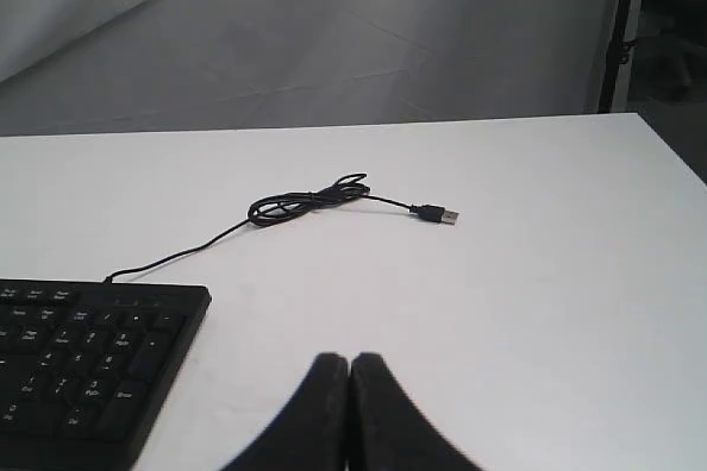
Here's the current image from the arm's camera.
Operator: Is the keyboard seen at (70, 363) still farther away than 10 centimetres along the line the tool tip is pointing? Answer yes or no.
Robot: yes
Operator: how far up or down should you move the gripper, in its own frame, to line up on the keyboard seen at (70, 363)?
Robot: It's 10.4 centimetres down in the gripper's frame.
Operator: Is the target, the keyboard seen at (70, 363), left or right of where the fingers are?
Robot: From what I can see, left.
